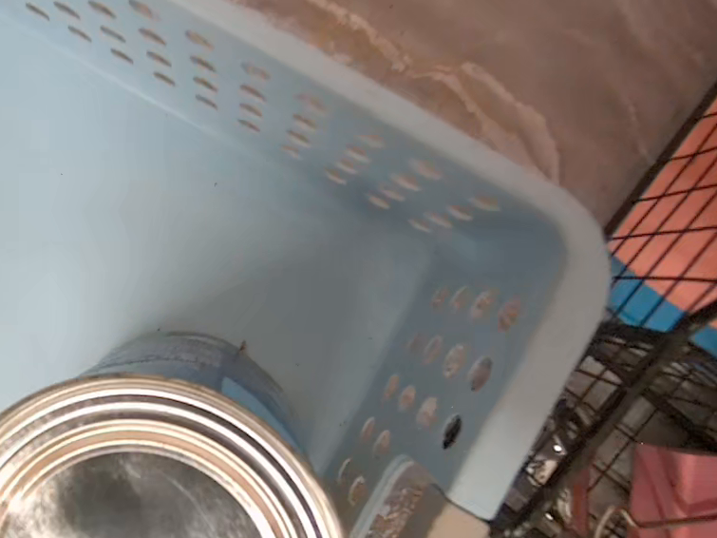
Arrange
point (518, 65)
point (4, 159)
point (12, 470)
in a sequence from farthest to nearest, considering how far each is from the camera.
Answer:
point (518, 65) → point (4, 159) → point (12, 470)

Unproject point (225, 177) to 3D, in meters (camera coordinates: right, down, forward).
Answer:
(-0.048, -0.030, 0.223)

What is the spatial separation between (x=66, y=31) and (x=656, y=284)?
0.192 metres

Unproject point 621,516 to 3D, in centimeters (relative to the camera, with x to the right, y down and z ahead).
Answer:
(8.3, 7.8, 23.3)

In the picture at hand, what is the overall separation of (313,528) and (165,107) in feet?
0.505

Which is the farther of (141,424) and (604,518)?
(604,518)

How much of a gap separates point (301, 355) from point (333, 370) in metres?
0.012

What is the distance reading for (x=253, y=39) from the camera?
0.463 ft

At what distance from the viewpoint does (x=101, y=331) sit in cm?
21.5

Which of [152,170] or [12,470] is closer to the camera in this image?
[12,470]

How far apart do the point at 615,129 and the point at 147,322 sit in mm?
168

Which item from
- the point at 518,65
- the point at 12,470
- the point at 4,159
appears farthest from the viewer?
the point at 518,65

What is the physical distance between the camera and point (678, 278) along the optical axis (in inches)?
7.38

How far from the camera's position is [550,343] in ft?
0.493

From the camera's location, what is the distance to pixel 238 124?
0.210m

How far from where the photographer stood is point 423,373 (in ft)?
0.639

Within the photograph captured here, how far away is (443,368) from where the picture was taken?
18.4 cm

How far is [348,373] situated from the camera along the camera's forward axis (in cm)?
22.8

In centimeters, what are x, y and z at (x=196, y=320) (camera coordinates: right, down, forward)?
(-5.9, 1.7, 22.1)

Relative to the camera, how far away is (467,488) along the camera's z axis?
148 millimetres

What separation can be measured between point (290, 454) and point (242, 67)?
0.089 m
